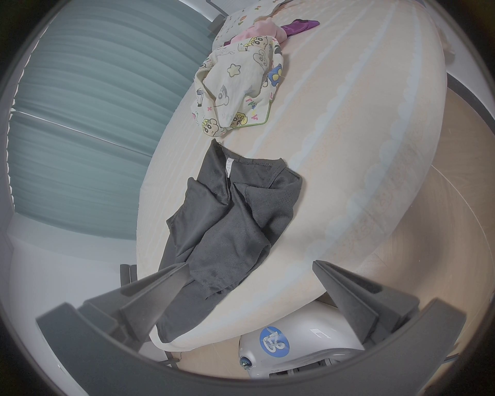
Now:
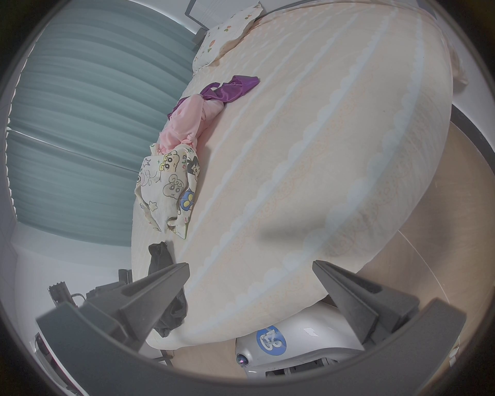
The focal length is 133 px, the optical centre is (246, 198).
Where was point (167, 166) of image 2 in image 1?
[257, 42]
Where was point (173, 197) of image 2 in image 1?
[262, 66]
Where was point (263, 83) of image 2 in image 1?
[323, 24]
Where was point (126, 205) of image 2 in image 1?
[131, 193]
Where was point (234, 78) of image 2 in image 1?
[295, 21]
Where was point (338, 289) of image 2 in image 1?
on the gripper
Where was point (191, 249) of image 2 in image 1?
[288, 116]
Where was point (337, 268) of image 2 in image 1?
on the gripper
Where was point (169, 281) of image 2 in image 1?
on the gripper
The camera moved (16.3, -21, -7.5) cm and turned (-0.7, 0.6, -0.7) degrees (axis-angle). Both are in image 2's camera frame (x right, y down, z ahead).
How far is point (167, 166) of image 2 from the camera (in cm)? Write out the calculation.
Same point in image 1: (257, 42)
Lens distortion: too large to triangulate
Depth by eye ~ 21.6 cm
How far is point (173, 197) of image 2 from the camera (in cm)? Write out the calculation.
Same point in image 1: (262, 66)
Lens distortion: too large to triangulate
Depth by eye ~ 23.1 cm
